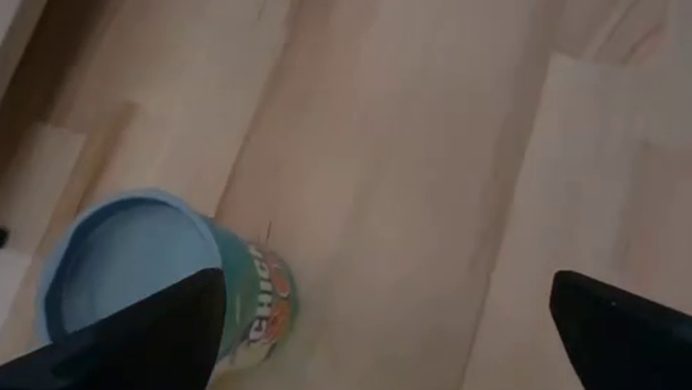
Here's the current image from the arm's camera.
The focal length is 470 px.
Tell me the distance from the viewpoint to the spot at (532, 260). Measure in cm. The camera is 20.3 cm from the spot at (532, 260).
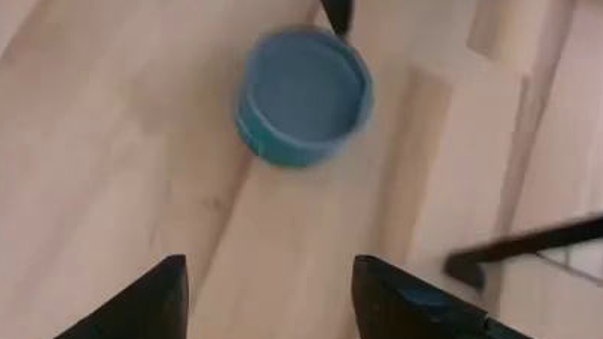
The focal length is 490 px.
Tell me the distance from the viewpoint to the spot at (162, 108). Measure in cm. The camera is 25.5 cm from the spot at (162, 108).
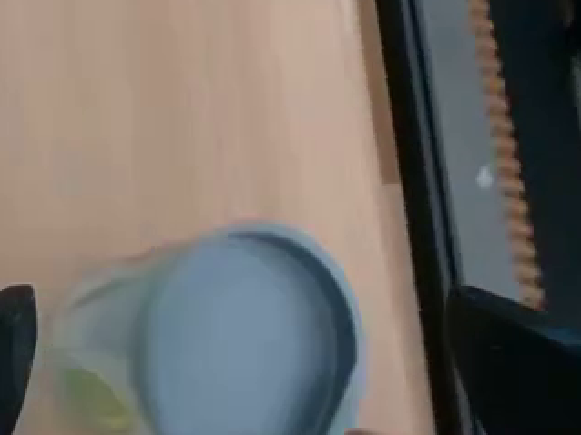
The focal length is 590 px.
Tell me the distance from the viewpoint to the spot at (203, 301). Measure in cm. The camera is 14.6 cm from the spot at (203, 301).
